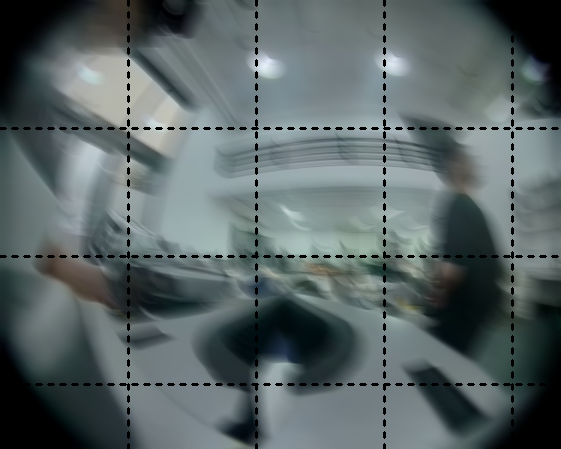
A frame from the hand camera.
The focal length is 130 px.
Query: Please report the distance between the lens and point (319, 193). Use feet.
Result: 11.0
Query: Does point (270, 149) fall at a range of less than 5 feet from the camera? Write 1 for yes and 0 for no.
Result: 0
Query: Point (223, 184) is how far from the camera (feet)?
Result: 10.3
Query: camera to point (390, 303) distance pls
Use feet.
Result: 3.4
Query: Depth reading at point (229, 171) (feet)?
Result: 11.1
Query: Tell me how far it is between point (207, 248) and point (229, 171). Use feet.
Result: 7.1
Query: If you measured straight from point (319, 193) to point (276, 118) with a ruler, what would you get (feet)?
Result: 8.8
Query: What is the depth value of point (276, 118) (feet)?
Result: 11.2
